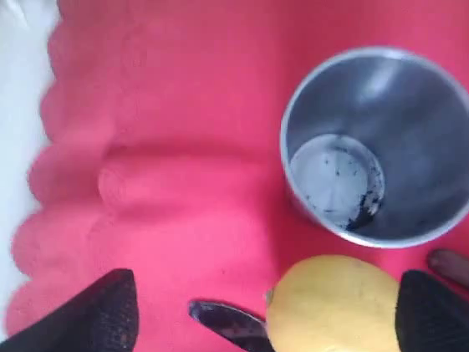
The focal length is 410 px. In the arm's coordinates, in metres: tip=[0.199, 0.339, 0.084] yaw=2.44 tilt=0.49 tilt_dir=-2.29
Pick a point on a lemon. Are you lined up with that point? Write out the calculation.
Lemon: pixel (334, 322)
Spot straight below the gripper: (262, 273)
Gap right in the picture ≈ 0.028 m
Gap up in the picture ≈ -0.014 m
Picture right, in the arm's axes = (cos(yaw), sin(yaw)) = (cos(2.44), sin(2.44)) = (-0.764, 0.645)
Picture up, in the arm's axes = (-sin(yaw), cos(yaw)) = (-0.645, -0.764)
Move = gap right × picture right + gap up × picture up = 0.028 × (-0.764, 0.645) + (-0.014) × (-0.645, -0.764) = (-0.012, 0.029) m
New position = tip + move = (0.199, 0.339) + (-0.012, 0.029) = (0.187, 0.368) m
Distance to move = √((-0.012)² + 0.029²) = 0.031 m
Lined up (within 0.02 m)? 0.031 ≥ 0.02, so no
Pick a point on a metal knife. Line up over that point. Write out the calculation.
Metal knife: pixel (230, 322)
Spot straight below the gripper: (262, 273)
Gap right in the picture ≈ -0.016 m
Gap up in the picture ≈ -0.024 m
Picture right, in the arm's axes = (cos(yaw), sin(yaw)) = (cos(2.44), sin(2.44)) = (-0.764, 0.645)
Picture up, in the arm's axes = (-sin(yaw), cos(yaw)) = (-0.645, -0.764)
Move = gap right × picture right + gap up × picture up = -0.016 × (-0.764, 0.645) + (-0.024) × (-0.645, -0.764) = (0.028, 0.008) m
New position = tip + move = (0.199, 0.339) + (0.028, 0.008) = (0.227, 0.347) m
Distance to move = √(0.028² + 0.008²) = 0.029 m
Lined up already (within 0.02 m)? 0.029 ≥ 0.02, so no
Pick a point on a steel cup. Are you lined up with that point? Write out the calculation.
Steel cup: pixel (384, 142)
Spot straight below the gripper: (262, 273)
Gap right in the picture ≈ 0.063 m
Gap up in the picture ≈ 0.069 m
Picture right, in the arm's axes = (cos(yaw), sin(yaw)) = (cos(2.44), sin(2.44)) = (-0.764, 0.645)
Picture up, in the arm's axes = (-sin(yaw), cos(yaw)) = (-0.645, -0.764)
Move = gap right × picture right + gap up × picture up = 0.063 × (-0.764, 0.645) + 0.069 × (-0.645, -0.764) = (-0.093, -0.012) m
New position = tip + move = (0.199, 0.339) + (-0.093, -0.012) = (0.106, 0.327) m
Distance to move = √((-0.093)² + (-0.012)²) = 0.094 m
Lined up (within 0.02 m)? 0.094 ≥ 0.02, so no
